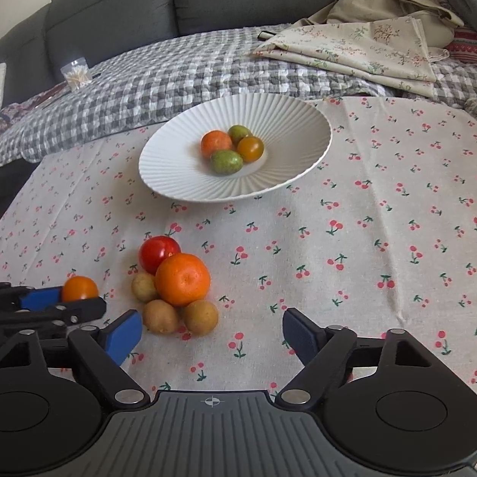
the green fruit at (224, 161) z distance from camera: 29.0 cm
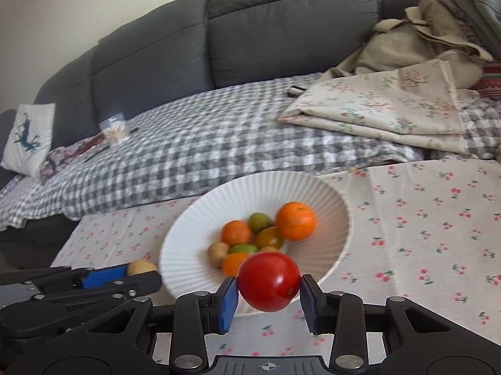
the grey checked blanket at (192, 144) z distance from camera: 47.3 cm
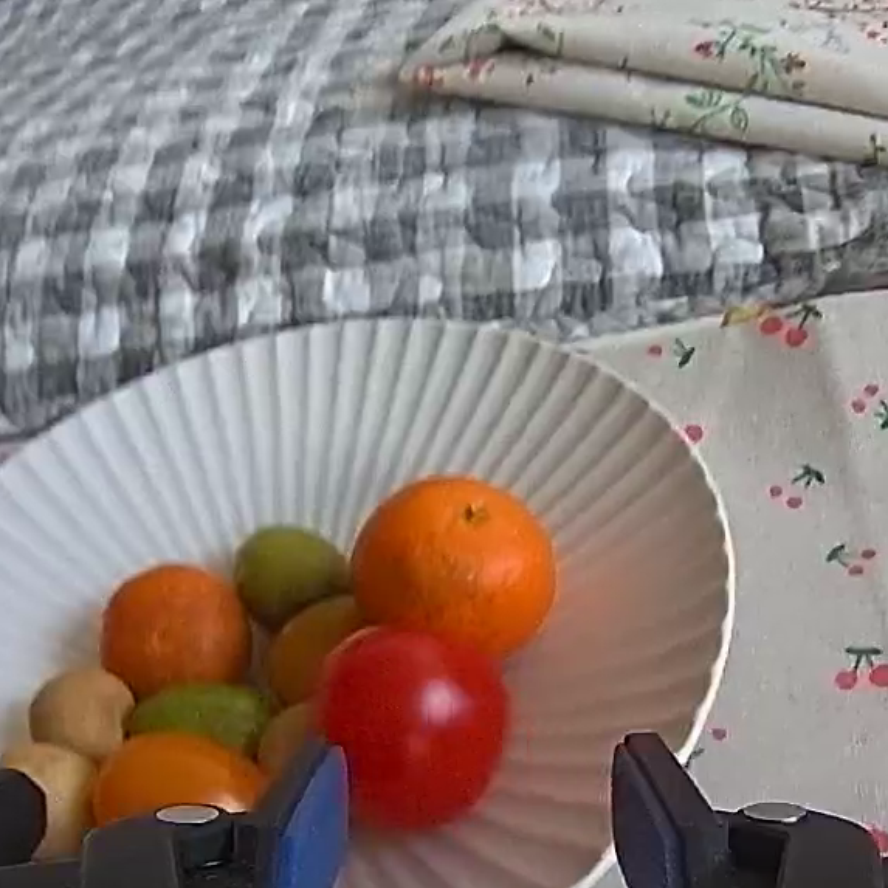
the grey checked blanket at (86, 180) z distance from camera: 41.7 cm
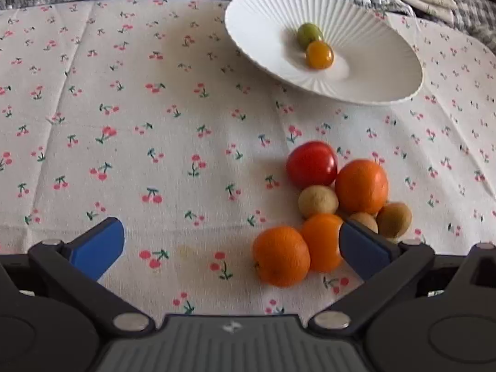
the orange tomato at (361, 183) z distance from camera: 21.7 cm
